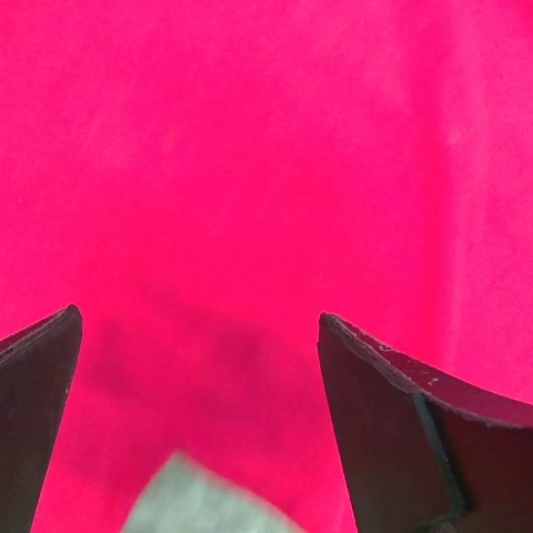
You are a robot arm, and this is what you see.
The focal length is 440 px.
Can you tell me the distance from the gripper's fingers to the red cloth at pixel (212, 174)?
9.1cm away.

